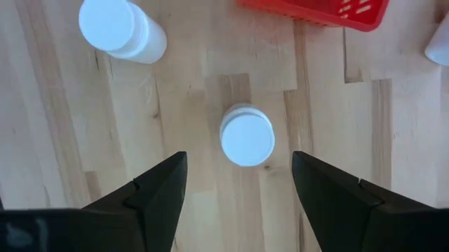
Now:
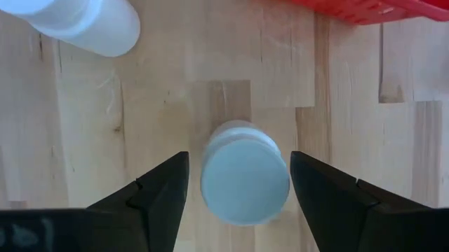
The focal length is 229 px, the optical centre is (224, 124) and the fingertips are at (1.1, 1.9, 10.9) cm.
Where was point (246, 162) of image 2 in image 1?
[249, 129]
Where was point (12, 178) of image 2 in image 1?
[85, 155]
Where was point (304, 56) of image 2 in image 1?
[287, 53]
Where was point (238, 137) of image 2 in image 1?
[242, 114]
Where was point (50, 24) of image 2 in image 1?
[122, 52]
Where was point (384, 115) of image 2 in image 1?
[349, 91]
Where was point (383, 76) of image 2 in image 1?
[347, 63]
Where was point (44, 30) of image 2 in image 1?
[115, 55]
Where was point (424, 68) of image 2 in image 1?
[376, 55]
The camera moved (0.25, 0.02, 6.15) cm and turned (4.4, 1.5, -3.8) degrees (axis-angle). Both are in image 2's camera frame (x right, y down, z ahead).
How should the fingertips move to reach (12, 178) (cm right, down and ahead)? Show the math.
In image 1: (85, 155)
Lens distortion: small
Corrected for the turn = (85, 155) rotated by (-4.4, -1.5, 3.8) degrees = (73, 164)
Disparity in x = 73 - 12 = 61 px
Pixels from centre = 73 - 224 = -151 px
Depth = (focal length · move right - pixels from centre · move ahead) / disparity = (229 · 0.25 - (-151) · 6.15) / 61 = (57.25 - (-928.65)) / 61 = 985.9 / 61 = 16.2 cm
Right of the camera ≈ -15.2 cm
Down from the camera ≈ 3.9 cm
Offset = (right, down, depth) - fingertips = (-15.2, 3.9, 16.2) - (1.1, 1.9, 10.9) = (-16.3, 2.0, 5.3) cm
Between the fingers? no
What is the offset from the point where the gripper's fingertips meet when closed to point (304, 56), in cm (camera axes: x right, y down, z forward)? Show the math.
In image 1: (287, 53)
Lens distortion: small
Corrected for the turn = (287, 53) rotated by (-4.4, -1.5, 3.8) degrees = (283, 76)
Disparity in x = 283 - 304 = -21 px
Pixels from centre = 283 - 224 = 59 px
Depth = (focal length · move right - pixels from centre · move ahead) / disparity = (229 · 0.25 - 59 · 6.15) / (-21) = (57.25 - 362.85) / (-21) = -305.6 / (-21) = 14.6 cm
Right of the camera = (x - centre x) · depth / focal length = (304 - 224) · 14.6 / 229 = 5.1 cm
Down from the camera = (y - centre y) · depth / focal length = (56 - 124) · 14.6 / 229 = -4.3 cm
Offset = (right, down, depth) - fingertips = (5.1, -4.3, 14.6) - (1.1, 1.9, 10.9) = (4.0, -6.2, 3.7) cm
Between the fingers? no
